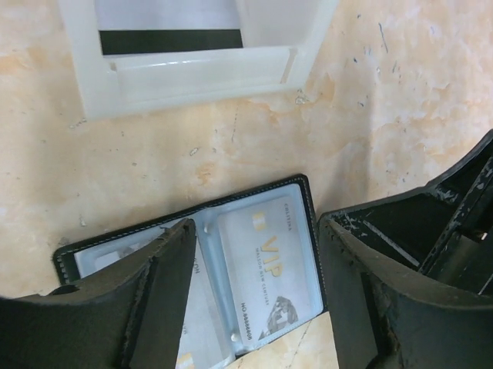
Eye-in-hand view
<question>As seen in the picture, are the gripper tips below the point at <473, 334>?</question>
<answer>no</answer>
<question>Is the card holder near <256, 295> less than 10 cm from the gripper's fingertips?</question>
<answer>yes</answer>
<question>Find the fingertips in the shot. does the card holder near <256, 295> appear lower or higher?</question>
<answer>lower</answer>
